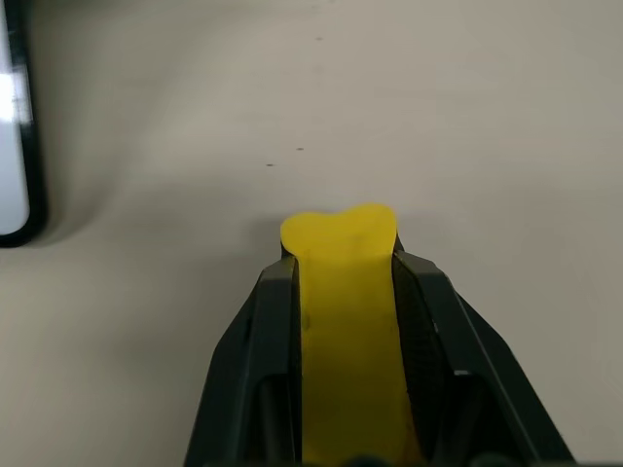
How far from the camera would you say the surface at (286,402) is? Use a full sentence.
The z-distance from the camera to the surface at (286,402) is 0.062 meters.
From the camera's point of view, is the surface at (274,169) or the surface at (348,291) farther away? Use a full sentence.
Of the surface at (348,291) and the surface at (274,169), the one farther from the camera is the surface at (274,169).
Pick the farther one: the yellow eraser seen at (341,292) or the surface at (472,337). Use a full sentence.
Between the surface at (472,337) and the yellow eraser seen at (341,292), the one that lies farther from the camera is the yellow eraser seen at (341,292).
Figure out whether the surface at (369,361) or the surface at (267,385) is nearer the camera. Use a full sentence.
Between the surface at (369,361) and the surface at (267,385), the nearer to the camera turns out to be the surface at (267,385).
